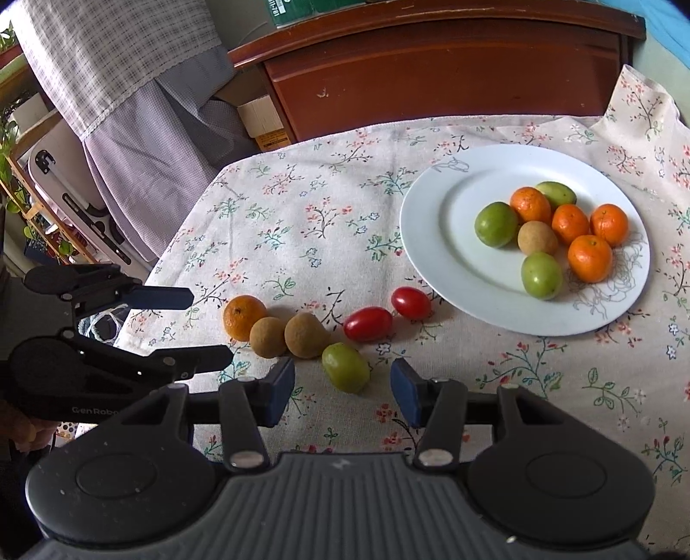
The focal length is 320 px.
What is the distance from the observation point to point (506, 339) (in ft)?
0.56

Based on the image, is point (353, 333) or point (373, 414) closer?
point (373, 414)

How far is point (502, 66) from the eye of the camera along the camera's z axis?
0.827ft

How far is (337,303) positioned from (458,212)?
12.1 centimetres

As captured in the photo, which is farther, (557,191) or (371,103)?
(371,103)

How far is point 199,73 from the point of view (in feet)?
1.51

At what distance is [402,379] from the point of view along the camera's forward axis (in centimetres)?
11.2

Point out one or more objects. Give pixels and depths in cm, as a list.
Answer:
- green oval fruit (346, 367): 17.2 cm
- mandarin (243, 317): 21.8 cm

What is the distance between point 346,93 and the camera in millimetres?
333

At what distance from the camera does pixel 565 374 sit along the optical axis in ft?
0.47

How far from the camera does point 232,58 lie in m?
0.30

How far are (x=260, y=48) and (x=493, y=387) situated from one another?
396mm

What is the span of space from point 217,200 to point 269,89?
0.16m

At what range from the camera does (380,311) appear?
7.80 inches

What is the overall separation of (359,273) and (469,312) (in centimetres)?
9.1

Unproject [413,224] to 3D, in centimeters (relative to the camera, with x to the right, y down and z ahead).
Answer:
(5.5, -4.9, 23.6)

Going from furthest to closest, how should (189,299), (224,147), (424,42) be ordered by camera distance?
(224,147) > (424,42) > (189,299)

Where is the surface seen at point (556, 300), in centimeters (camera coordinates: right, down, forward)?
(13.3, 0.7, 16.5)
